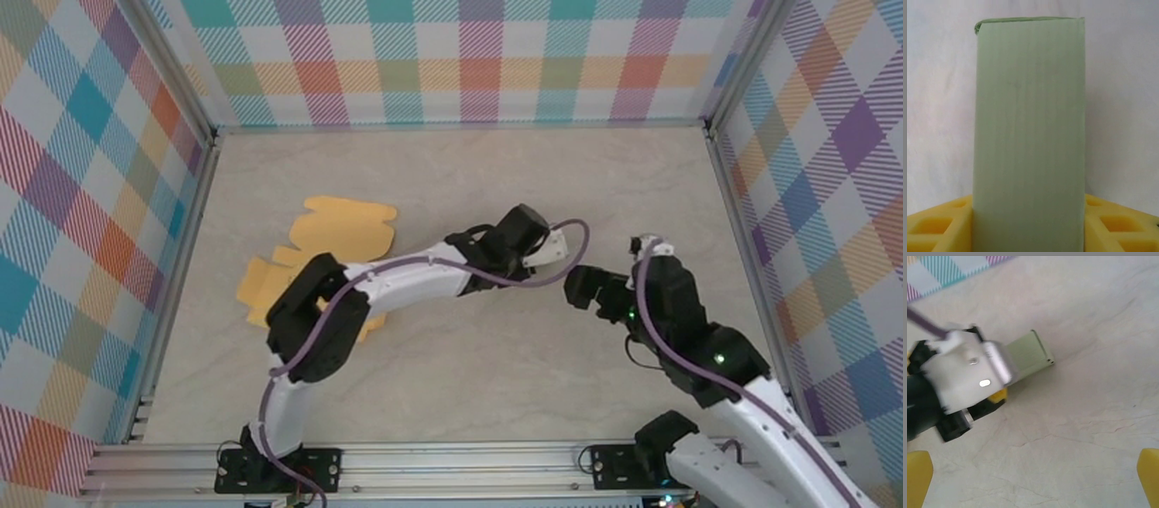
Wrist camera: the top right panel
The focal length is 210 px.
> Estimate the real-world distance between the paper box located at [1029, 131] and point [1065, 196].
~26 mm
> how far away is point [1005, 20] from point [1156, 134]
Estimated: 119 mm.
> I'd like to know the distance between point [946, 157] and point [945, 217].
193 mm or so.
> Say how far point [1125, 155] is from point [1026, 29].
Looks like 113 mm.
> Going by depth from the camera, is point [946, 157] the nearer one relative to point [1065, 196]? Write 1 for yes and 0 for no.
0
